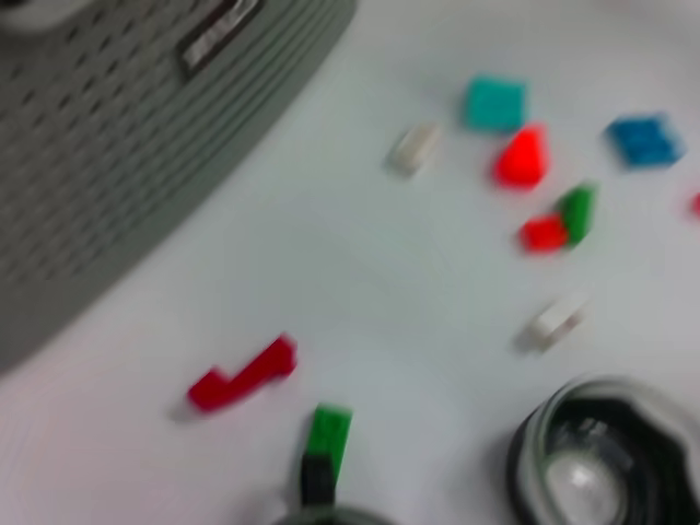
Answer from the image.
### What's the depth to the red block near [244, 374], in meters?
0.283 m.

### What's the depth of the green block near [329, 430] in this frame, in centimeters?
28.3 cm.

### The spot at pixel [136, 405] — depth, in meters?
0.287 m.

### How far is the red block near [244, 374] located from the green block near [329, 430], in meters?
0.043 m.

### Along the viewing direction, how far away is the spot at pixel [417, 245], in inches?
13.6 in.

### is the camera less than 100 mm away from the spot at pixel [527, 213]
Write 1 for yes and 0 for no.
0

